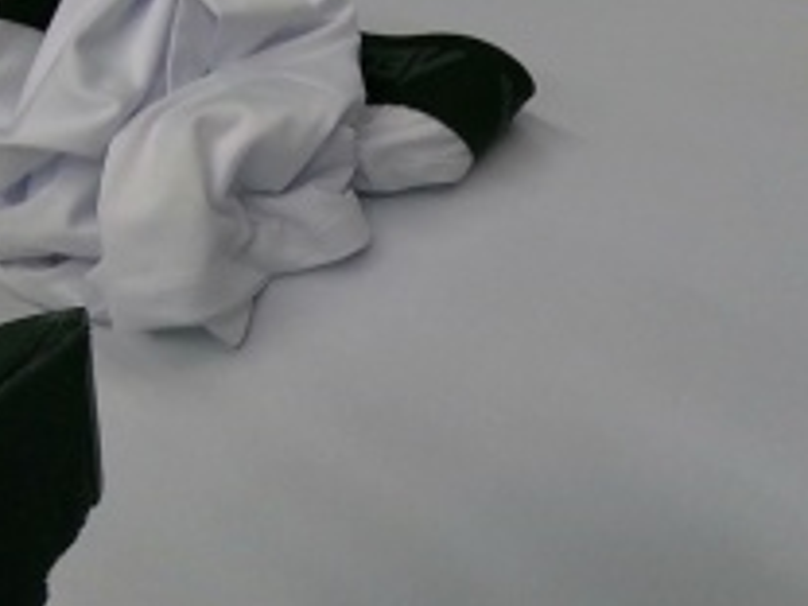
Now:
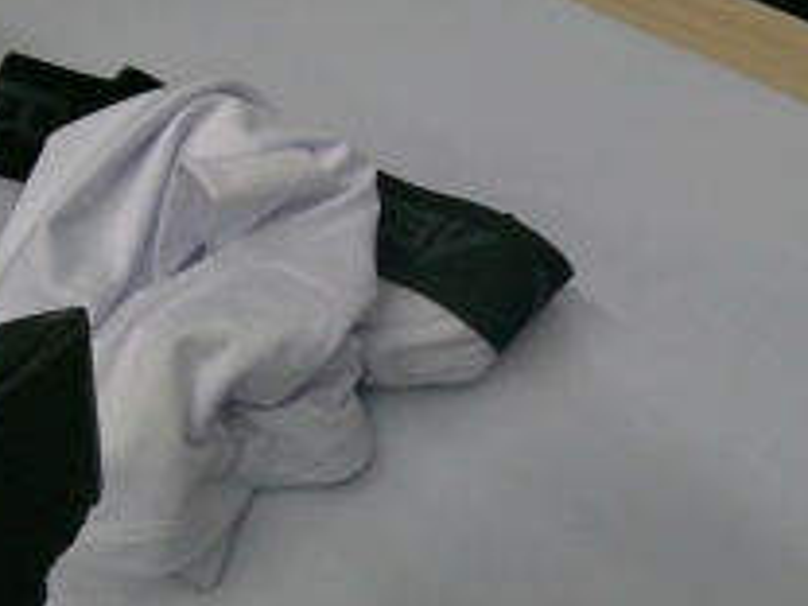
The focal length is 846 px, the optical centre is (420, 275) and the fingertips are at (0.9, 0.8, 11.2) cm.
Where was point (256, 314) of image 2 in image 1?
[262, 100]
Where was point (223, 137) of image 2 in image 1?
out of view
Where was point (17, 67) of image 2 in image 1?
out of view
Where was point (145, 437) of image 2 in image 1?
[173, 195]
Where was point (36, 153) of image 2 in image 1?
[56, 3]
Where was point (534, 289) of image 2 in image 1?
[501, 95]
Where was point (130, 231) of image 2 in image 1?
[145, 51]
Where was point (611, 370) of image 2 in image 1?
[578, 178]
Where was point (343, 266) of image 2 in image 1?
[333, 71]
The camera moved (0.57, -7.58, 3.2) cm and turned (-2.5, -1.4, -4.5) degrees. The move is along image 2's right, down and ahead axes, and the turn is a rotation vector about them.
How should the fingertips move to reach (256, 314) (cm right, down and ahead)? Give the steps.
Same point in image 1: (262, 100)
Lens distortion: small
Corrected for the turn = (262, 100) rotated by (2.5, 1.4, 4.5) degrees = (297, 51)
Parallax in y = 51 − 314 = -263 px
Pixels from centre = 51 − 275 = -224 px
Depth = (focal length × move down − pixels from centre × move ahead) / parallax = (846 × (-7.58) − (-224) × 3.2) / (-263) = (-6412.68 − (-716.8)) / (-263) = -5695.88 / (-263) = 21.7 cm
Right of the camera = (x − centre x) × depth / focal length = (256 − 420) × 21.7 / 846 = -4.2 cm
Down from the camera = (y − centre y) × depth / focal length = (314 − 275) × 21.7 / 846 = 1.0 cm
From the fingertips = (right, down, depth) − fingertips = (-4.2, 1.0, 21.7) − (0.9, 0.8, 11.2) = (-5.1, 0.2, 10.5) cm
Is that point where the fingertips would close? no
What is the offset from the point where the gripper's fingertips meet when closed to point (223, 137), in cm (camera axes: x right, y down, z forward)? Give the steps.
Same point in image 1: out of view, so can't triangulate
Estimated depth ≈ 24.6 cm
Right of the camera = (x − centre x) × depth / focal length = (223 − 420) × 24.6 / 846 = -5.7 cm
Down from the camera = (y − centre y) × depth / focal length = (137 − 275) × 24.6 / 846 = -4.0 cm
From the fingertips = (right, down, depth) − fingertips = (-5.7, -4.0, 24.6) − (0.9, 0.8, 11.2) = (-6.6, -4.8, 13.4) cm
Is that point where the fingertips would close? no
